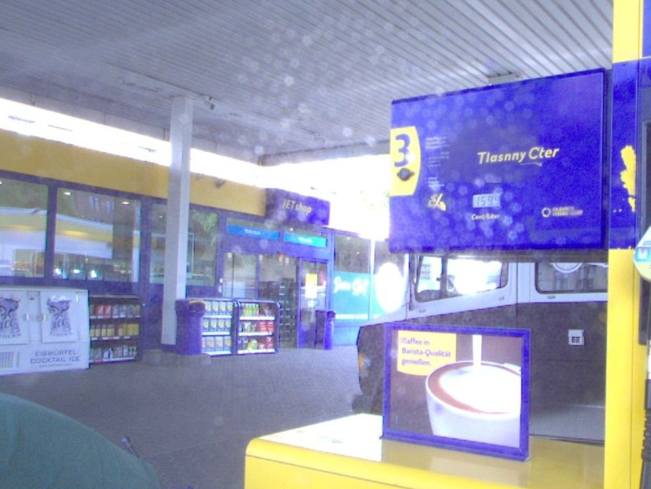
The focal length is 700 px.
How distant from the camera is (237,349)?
14224mm

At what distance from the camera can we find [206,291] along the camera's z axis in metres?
14.3

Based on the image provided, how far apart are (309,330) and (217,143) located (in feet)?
15.7

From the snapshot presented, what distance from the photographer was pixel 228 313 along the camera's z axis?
14.1m

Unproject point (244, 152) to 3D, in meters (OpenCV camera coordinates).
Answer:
(-1.95, -2.16, 17.41)

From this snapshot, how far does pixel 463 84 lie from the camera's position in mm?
1415

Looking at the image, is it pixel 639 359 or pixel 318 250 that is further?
pixel 318 250

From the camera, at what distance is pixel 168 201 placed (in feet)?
44.6

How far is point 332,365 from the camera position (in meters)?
13.5

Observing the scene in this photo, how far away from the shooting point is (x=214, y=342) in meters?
13.8

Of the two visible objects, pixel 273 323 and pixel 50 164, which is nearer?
pixel 50 164

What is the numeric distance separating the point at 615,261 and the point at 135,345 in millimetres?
11910

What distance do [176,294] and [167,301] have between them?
0.25 meters

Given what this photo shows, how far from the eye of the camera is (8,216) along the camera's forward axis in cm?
1625

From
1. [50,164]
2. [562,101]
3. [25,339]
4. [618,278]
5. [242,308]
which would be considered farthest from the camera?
[242,308]

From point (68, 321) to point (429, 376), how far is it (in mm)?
6831

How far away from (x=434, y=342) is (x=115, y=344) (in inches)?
310

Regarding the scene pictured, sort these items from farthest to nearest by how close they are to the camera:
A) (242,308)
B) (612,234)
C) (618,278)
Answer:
(242,308) → (618,278) → (612,234)

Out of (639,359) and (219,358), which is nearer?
(639,359)

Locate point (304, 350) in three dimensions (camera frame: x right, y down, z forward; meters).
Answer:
(-0.45, 2.38, 16.22)

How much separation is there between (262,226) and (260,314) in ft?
10.7

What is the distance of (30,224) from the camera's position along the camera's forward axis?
55.3 ft

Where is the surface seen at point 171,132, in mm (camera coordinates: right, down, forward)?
(-3332, -2327, 15630)
